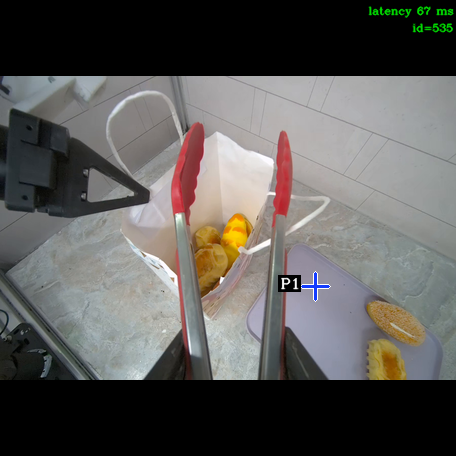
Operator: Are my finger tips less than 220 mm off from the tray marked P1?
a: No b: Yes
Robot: a
